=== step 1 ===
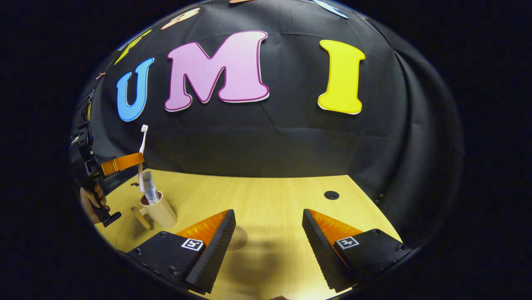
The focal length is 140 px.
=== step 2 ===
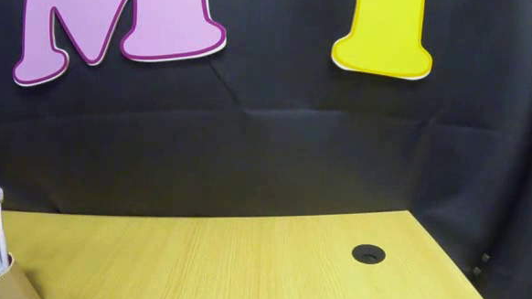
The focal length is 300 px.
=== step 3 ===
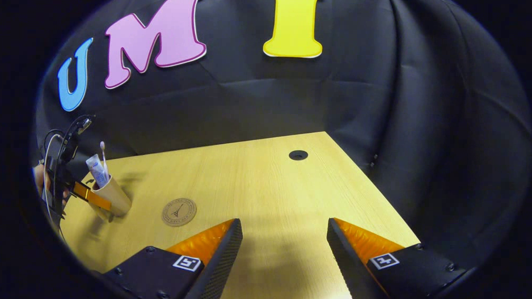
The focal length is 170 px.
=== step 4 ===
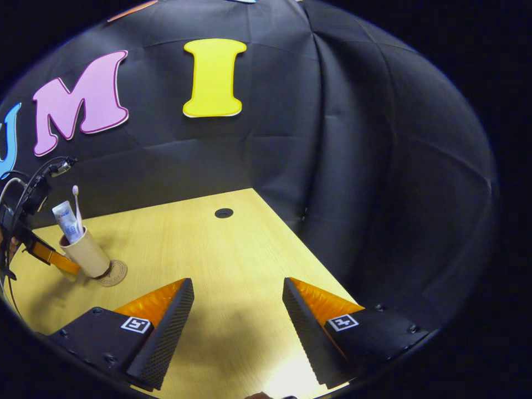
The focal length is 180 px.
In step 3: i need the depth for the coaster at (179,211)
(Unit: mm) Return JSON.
{"estimate_mm": 310}

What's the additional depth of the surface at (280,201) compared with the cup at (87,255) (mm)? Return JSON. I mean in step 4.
{"estimate_mm": 498}

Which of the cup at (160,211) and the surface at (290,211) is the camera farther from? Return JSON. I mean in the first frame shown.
{"estimate": "surface at (290,211)"}

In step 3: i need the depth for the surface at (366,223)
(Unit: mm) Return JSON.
{"estimate_mm": 230}

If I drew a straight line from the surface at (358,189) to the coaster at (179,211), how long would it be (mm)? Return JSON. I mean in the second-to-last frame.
{"estimate_mm": 386}

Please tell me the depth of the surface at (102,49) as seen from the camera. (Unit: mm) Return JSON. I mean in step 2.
{"estimate_mm": 371}

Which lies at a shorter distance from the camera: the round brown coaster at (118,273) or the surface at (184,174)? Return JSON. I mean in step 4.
{"estimate": "round brown coaster at (118,273)"}

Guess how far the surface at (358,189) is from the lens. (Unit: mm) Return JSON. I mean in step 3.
{"estimate_mm": 313}

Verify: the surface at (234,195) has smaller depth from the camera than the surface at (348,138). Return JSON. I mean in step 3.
{"estimate": true}

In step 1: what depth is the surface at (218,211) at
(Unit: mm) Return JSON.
{"estimate_mm": 346}

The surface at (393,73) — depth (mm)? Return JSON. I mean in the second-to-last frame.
{"estimate_mm": 402}

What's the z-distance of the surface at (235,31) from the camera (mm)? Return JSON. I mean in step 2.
{"estimate_mm": 391}

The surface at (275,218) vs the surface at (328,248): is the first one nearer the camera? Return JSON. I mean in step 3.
{"estimate": false}

